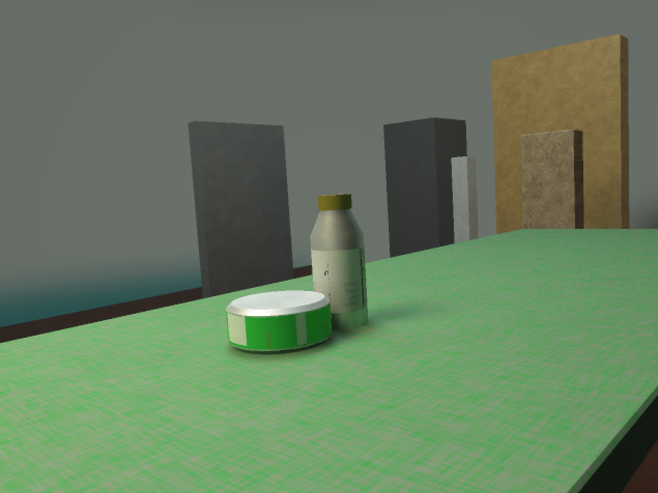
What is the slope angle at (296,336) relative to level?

about 90 deg

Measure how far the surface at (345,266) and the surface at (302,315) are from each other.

about 8 centimeters

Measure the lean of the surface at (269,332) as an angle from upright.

about 0 deg

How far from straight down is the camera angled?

about 84 deg

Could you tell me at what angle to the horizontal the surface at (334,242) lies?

about 90 deg

